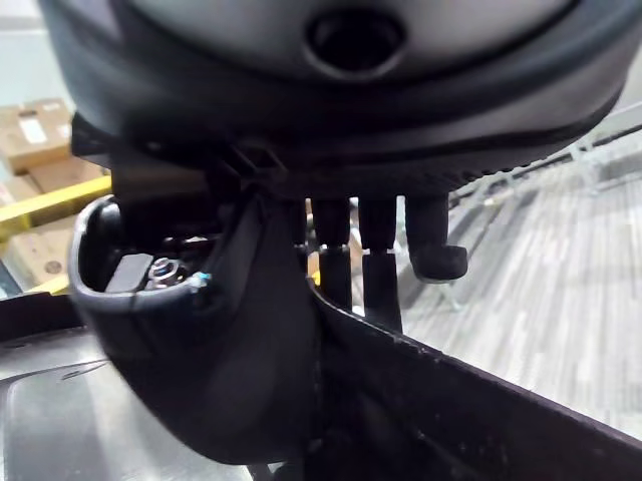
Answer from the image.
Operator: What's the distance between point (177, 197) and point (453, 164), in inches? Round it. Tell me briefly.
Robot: Point (177, 197) and point (453, 164) are 2 inches apart.
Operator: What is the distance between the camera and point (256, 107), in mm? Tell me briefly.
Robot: Looking through the camera, point (256, 107) is about 51 millimeters away.
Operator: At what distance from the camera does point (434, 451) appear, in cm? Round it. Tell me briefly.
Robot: In camera coordinates, point (434, 451) has a depth of 7 centimeters.
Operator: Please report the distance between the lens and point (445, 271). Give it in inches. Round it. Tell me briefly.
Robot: In this image, the depth of point (445, 271) is roughly 5 inches.
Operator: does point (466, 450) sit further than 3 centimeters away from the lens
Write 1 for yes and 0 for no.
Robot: 1
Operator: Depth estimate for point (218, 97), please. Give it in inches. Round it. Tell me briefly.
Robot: Point (218, 97) lies at roughly 2 inches from the camera.
